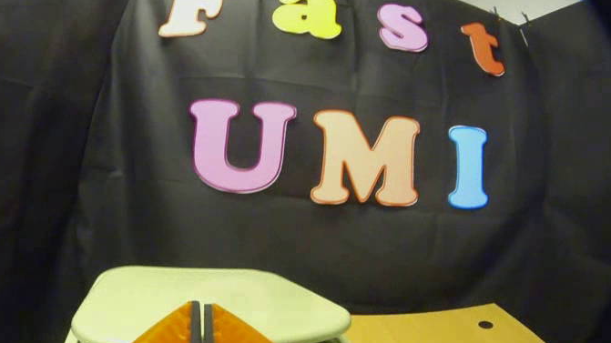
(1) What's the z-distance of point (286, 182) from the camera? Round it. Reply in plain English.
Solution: I'd estimate 0.79m.
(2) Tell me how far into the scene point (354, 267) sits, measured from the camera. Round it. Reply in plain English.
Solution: Roughly 0.82m.
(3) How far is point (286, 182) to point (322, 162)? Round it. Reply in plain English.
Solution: That's roughly 0.12m.
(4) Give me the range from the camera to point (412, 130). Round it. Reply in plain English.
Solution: The depth is 0.85m.
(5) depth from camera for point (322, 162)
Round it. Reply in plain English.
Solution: Maybe 0.81m.
